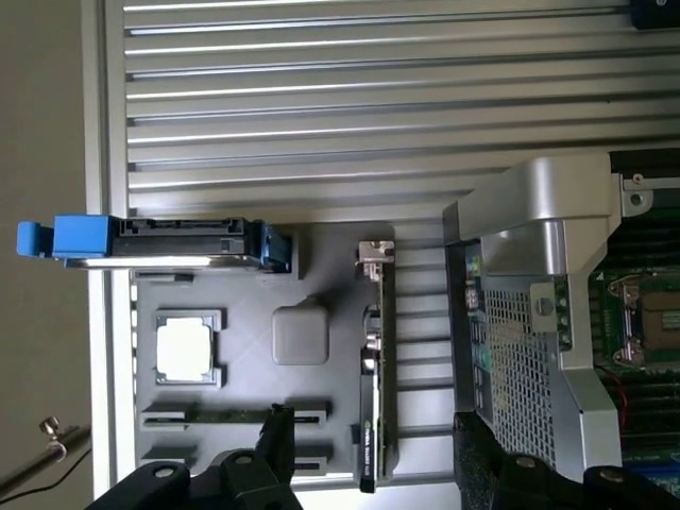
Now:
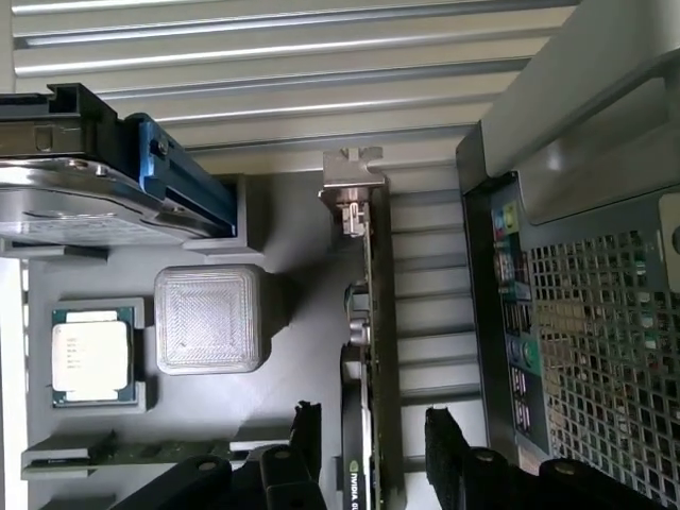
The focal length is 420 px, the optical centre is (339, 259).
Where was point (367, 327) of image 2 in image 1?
[378, 339]
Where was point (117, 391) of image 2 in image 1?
[202, 374]
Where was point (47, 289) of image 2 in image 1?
[151, 301]
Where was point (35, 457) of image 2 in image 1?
[148, 416]
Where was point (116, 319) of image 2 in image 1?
[201, 324]
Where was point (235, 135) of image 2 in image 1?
[285, 194]
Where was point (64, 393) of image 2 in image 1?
[165, 374]
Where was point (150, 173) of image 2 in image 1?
[266, 255]
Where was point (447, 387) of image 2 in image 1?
[430, 378]
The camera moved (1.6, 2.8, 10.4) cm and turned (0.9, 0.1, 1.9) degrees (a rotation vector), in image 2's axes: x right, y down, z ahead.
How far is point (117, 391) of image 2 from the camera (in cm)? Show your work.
Same point in image 1: (202, 374)
Lens distortion: small
Corrected for the turn = (202, 374) rotated by (-0.9, -0.1, -1.9) degrees = (205, 386)
Parallax in x = 205 - 117 = 88 px
Pixels from centre = 205 - 339 = -134 px
Depth = (focal length · move right - pixels from centre · move ahead) / parallax = (420 · 1.6 - (-134) · 10.4) / 88 = (672 - (-1393.6)) / 88 = 2065.6 / 88 = 23.5 cm
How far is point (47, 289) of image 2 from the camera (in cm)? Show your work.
Same point in image 1: (151, 301)
Lens distortion: small
Corrected for the turn = (151, 301) rotated by (-0.9, -0.1, -1.9) degrees = (151, 314)
Parallax in x = 151 - 47 = 104 px
Pixels from centre = 151 - 339 = -188 px
Depth = (focal length · move right - pixels from centre · move ahead) / parallax = (420 · 1.6 - (-188) · 10.4) / 104 = (672 - (-1955.2)) / 104 = 2627.2 / 104 = 25.3 cm
